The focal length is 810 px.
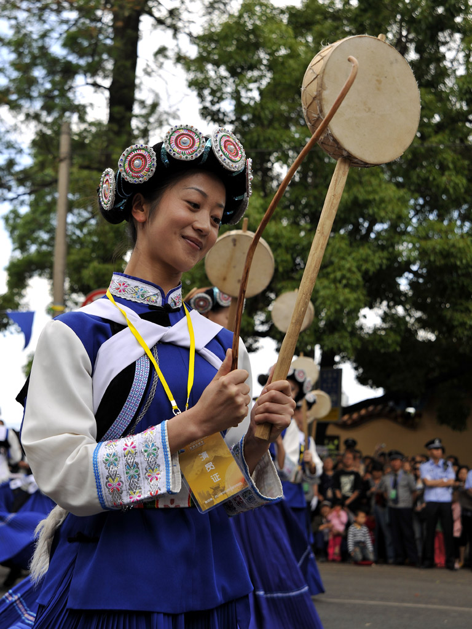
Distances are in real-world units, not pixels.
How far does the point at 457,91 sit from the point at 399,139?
47.3ft

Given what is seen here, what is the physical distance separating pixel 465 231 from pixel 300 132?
3806 mm

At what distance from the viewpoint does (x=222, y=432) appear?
2000 millimetres

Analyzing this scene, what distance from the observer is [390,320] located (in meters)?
16.1

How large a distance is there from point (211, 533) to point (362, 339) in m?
14.5

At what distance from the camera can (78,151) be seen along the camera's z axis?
15.3 m

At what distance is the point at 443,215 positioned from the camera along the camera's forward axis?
15422 millimetres

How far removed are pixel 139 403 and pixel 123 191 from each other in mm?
589

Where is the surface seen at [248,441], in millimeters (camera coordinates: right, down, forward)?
(30, 305, 1931)

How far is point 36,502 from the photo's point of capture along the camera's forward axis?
8.23 m

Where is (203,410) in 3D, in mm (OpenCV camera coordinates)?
(-68, 198, 1676)

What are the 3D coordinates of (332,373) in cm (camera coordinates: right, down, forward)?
(176, 108, 1470)

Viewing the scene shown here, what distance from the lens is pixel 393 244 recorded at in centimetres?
1450

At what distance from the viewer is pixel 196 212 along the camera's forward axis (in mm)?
1993

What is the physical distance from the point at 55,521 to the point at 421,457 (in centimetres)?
1210

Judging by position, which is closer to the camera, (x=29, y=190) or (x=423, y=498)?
(x=423, y=498)

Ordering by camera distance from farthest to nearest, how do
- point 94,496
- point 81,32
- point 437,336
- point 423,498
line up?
point 437,336 → point 81,32 → point 423,498 → point 94,496

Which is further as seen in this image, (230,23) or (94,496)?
(230,23)

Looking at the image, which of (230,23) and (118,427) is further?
(230,23)

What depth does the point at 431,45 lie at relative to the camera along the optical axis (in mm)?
15578

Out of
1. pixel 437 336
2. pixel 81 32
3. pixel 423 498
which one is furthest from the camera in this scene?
pixel 437 336

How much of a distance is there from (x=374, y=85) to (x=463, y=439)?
63.2 feet

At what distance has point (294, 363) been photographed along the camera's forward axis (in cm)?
911
